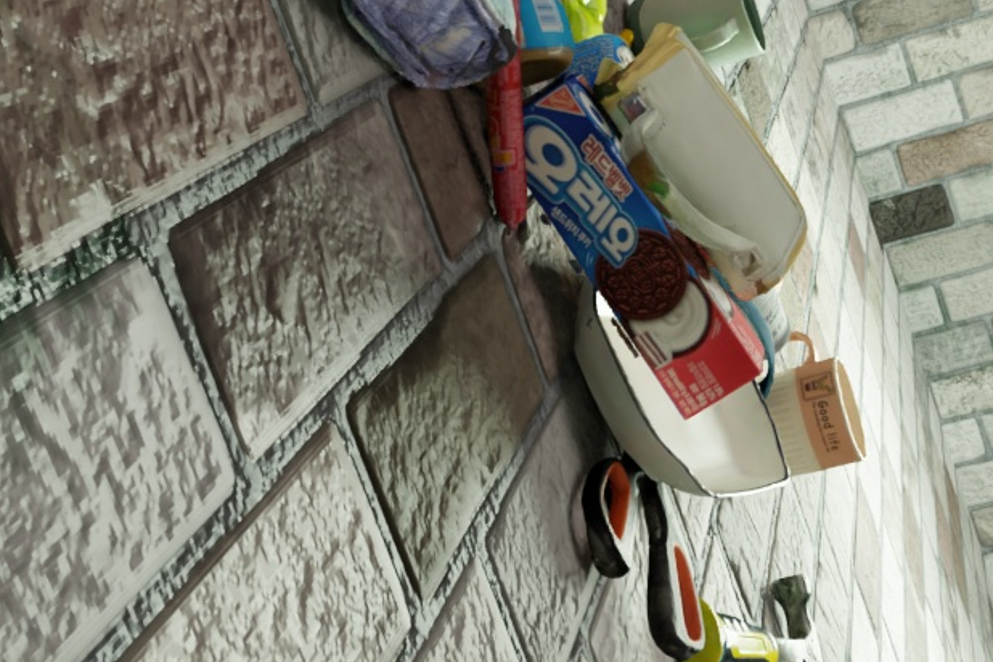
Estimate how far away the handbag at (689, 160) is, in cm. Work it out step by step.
Edge pixels: (629, 63), (783, 277)
True size ~ 15.7 cm
Size in pixels = sqrt((783 - 629)**2 + (277 - 63)**2) = 264 px
Focal length ~ 1470 px
Depth = focal length * true size / size in pixels = 1470 * 15.7 / 264 = 87.4 cm
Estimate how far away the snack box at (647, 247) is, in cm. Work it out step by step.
Edge pixels: (524, 103), (735, 392)
True size ~ 20.9 cm
Size in pixels = sqrt((735 - 524)**2 + (392 - 103)**2) = 358 px
Depth = focal length * true size / size in pixels = 1470 * 20.9 / 358 = 85.8 cm
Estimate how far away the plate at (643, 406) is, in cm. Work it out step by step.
Edge pixels: (573, 345), (789, 475)
True size ~ 16.2 cm
Size in pixels = sqrt((789 - 573)**2 + (475 - 345)**2) = 252 px
Depth = focal length * true size / size in pixels = 1470 * 16.2 / 252 = 94.5 cm
